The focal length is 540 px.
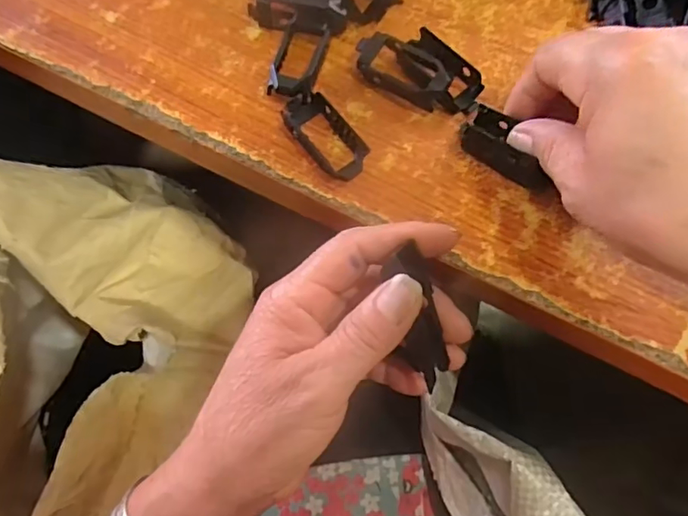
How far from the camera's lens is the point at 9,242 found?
14.58 inches

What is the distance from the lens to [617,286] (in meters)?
0.25

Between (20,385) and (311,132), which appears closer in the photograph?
(311,132)

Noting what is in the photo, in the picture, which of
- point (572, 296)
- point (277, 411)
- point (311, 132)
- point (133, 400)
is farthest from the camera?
point (133, 400)

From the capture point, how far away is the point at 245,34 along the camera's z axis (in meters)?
0.29

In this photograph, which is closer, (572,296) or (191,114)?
(572,296)

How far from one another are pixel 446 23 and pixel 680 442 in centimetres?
41.8

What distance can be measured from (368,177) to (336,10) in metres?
0.09

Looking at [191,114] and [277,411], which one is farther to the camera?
[191,114]

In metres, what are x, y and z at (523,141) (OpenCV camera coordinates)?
(0.084, -0.054, 0.254)

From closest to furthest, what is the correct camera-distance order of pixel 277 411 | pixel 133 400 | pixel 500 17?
1. pixel 277 411
2. pixel 500 17
3. pixel 133 400

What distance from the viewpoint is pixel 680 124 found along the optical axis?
179 millimetres

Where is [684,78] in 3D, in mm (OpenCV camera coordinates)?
(114, -60, 183)

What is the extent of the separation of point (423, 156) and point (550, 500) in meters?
0.19

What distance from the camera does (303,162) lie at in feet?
0.88

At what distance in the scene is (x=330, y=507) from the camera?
13.41 inches

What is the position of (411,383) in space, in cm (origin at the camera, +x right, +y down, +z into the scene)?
(3.2, 6.0, 26.0)

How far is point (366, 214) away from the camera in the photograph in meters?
0.26

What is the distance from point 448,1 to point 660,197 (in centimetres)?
18.2

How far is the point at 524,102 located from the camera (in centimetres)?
25.2

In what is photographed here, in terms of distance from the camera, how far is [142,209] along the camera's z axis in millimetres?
410

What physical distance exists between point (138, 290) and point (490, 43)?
29.4cm
